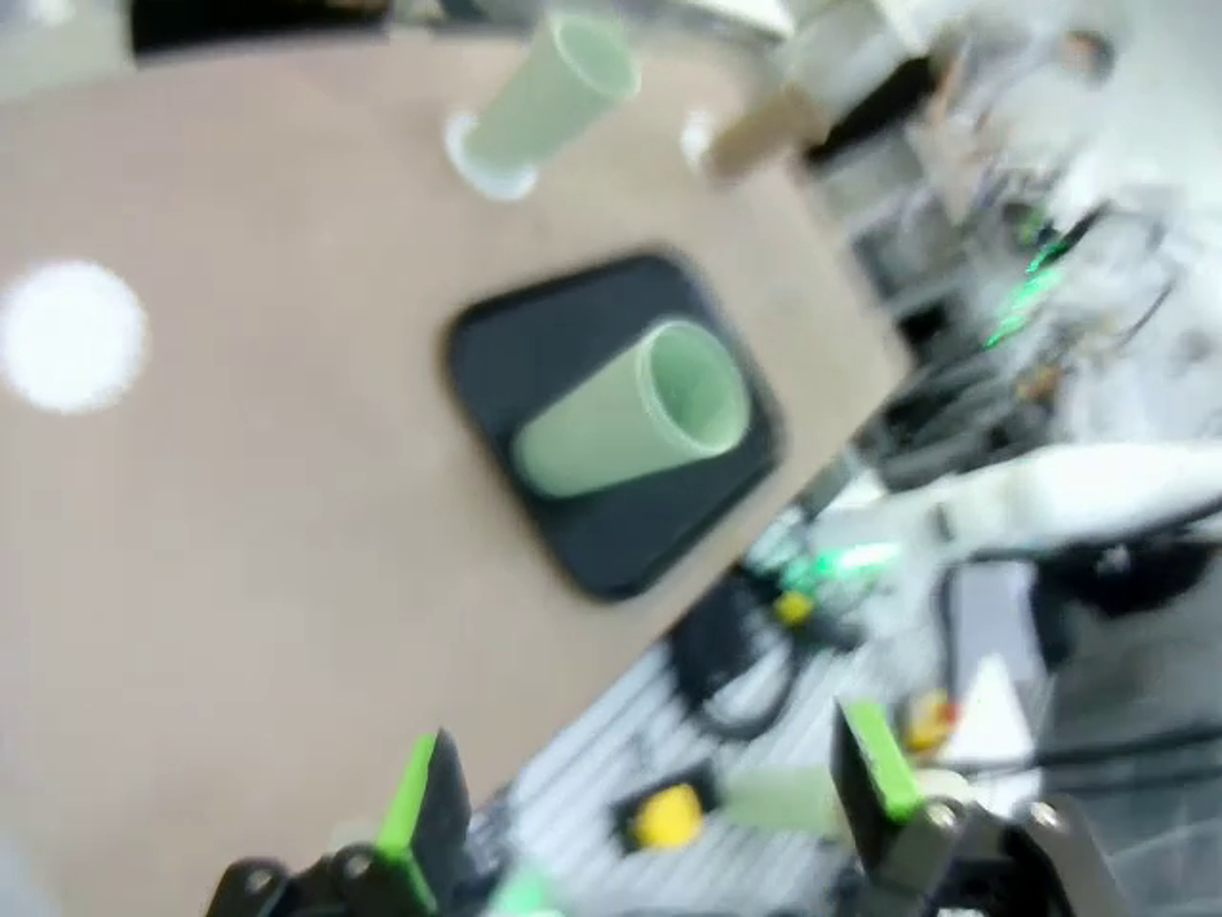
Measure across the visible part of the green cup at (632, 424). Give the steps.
True size ~ 7.5 cm
Edge pixels: (594, 373), (667, 469)
Apparent size = sqrt((667 - 594)**2 + (469 - 373)**2) = 121 px
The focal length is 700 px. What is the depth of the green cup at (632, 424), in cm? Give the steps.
Distance = focal length * true size / apparent size = 700 * 7.5 / 121 = 43.4 cm
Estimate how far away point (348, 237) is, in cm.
48.0
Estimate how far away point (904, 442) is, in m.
2.60
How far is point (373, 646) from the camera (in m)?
0.41
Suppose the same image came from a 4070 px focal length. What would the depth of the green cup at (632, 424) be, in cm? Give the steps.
Distance = focal length * true size / apparent size = 4070 * 7.5 / 121 = 252.3 cm
